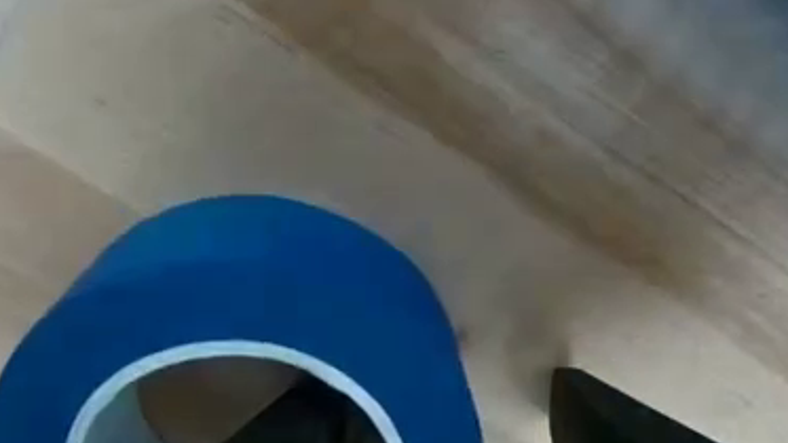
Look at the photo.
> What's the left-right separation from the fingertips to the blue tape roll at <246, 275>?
left by 27 mm
